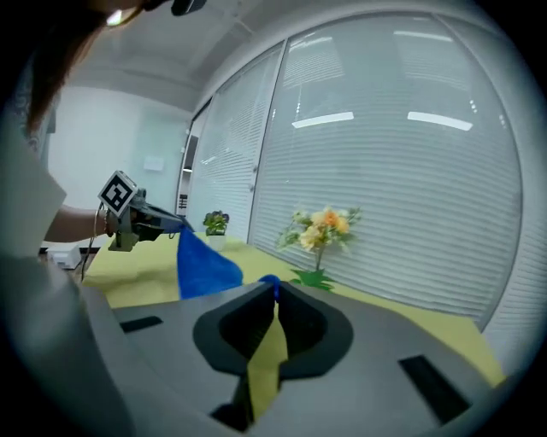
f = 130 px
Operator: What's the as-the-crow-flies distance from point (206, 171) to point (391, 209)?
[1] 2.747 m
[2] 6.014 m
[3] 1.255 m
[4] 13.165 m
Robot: 3
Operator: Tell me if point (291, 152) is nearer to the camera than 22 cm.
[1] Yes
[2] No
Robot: 2
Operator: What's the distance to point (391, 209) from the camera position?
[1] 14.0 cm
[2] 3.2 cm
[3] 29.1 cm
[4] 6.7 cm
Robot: 3
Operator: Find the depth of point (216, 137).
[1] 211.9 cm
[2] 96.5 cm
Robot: 2
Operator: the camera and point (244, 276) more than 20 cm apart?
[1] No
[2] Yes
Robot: 2
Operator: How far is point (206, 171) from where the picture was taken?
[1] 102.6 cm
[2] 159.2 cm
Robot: 1
